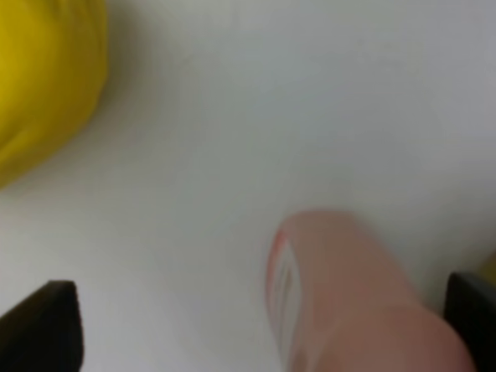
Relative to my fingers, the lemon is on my left.
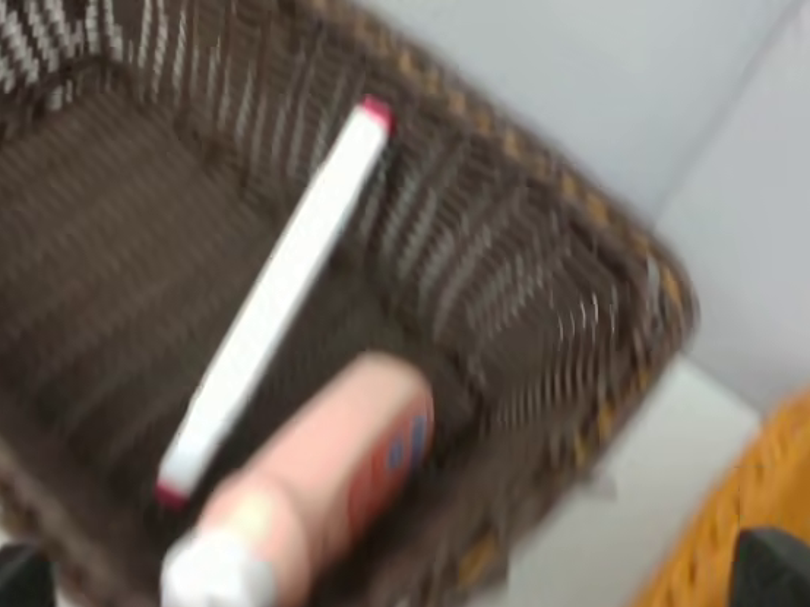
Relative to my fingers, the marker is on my left.
